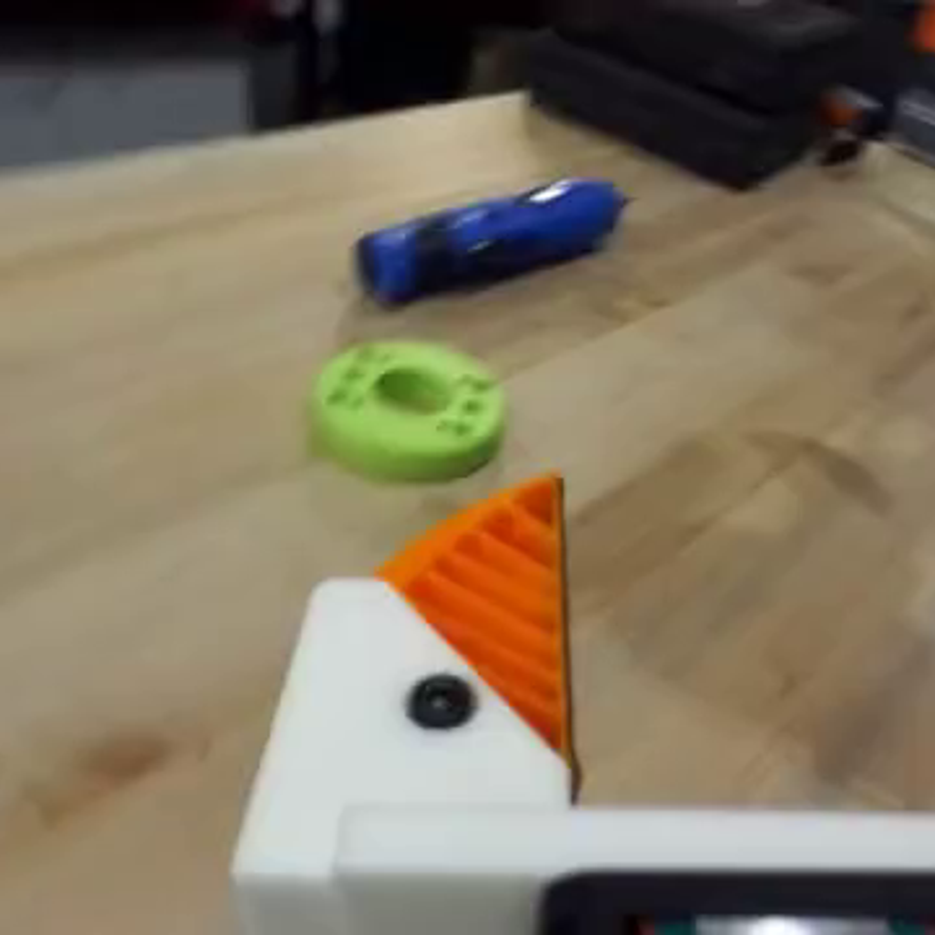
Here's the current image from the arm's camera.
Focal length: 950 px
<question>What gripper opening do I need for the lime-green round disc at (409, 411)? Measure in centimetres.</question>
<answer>8.9cm</answer>
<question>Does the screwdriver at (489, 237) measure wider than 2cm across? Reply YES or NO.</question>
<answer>YES</answer>
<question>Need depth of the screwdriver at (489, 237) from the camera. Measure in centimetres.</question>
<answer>56.0cm</answer>
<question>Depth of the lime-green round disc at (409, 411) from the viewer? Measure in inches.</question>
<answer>18.3in</answer>
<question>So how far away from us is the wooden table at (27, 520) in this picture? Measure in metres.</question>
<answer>0.363m</answer>
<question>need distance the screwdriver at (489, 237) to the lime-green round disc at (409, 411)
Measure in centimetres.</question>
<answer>14.9cm</answer>
